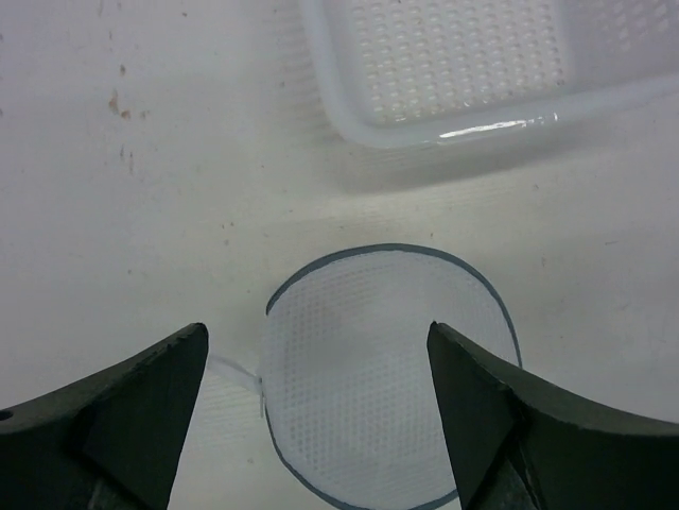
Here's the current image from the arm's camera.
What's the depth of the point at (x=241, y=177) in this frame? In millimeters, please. 357 millimeters.
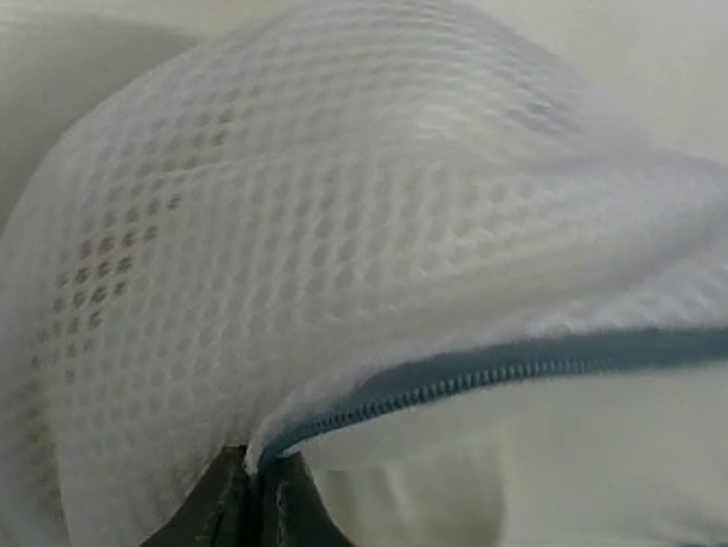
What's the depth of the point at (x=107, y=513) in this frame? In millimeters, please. 150 millimeters.
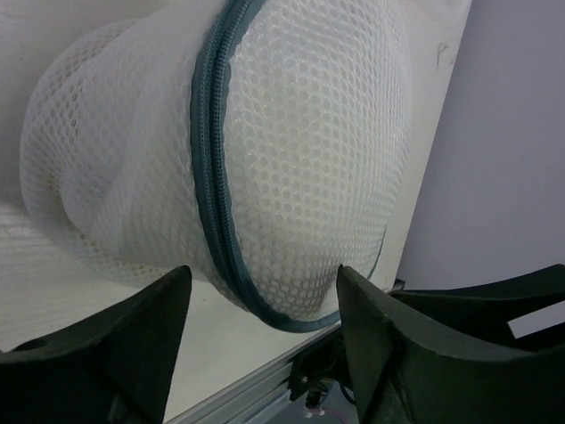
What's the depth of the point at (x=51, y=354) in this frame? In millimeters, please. 64 millimeters.
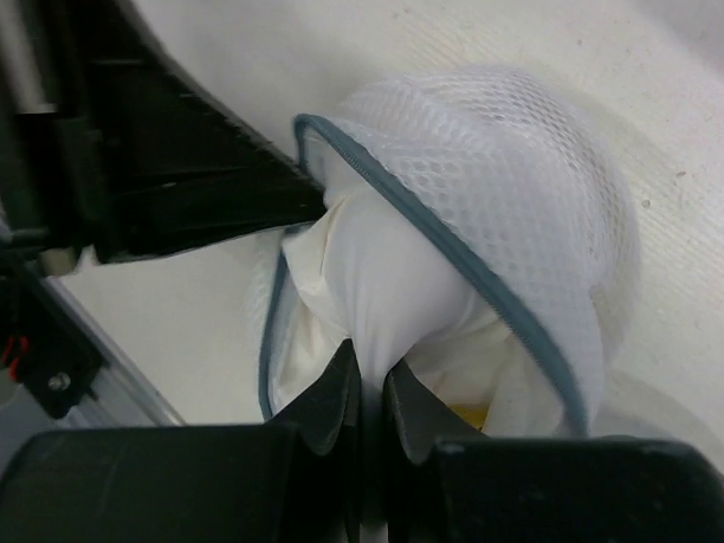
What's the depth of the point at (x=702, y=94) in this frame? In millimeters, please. 201 millimeters.
